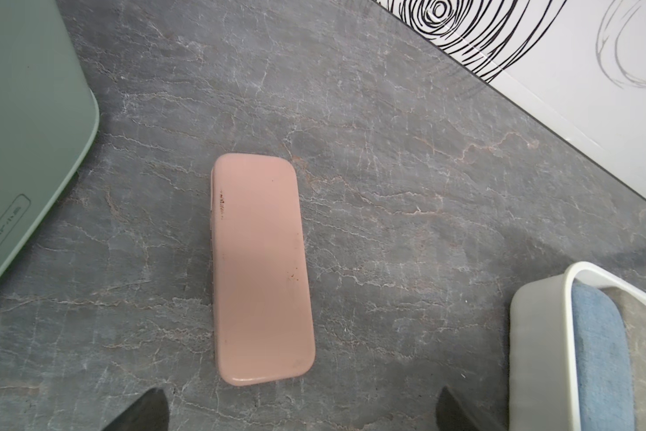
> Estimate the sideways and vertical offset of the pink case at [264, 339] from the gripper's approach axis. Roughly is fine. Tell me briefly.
Move 3cm to the left and 7cm down.
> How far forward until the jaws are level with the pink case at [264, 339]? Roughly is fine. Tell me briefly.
9cm.
